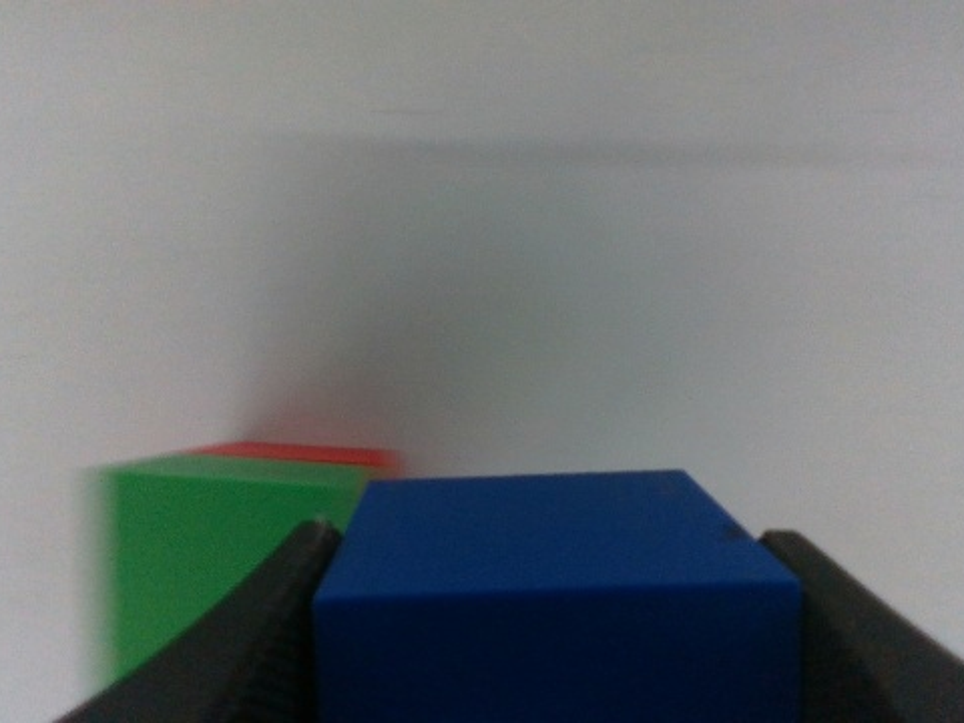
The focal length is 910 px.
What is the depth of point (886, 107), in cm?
29.8
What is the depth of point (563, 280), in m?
0.29
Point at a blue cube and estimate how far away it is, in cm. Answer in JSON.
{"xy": [553, 599], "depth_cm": 10.3}
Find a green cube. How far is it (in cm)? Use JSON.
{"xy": [203, 511], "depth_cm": 17.8}
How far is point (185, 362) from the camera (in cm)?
28.0
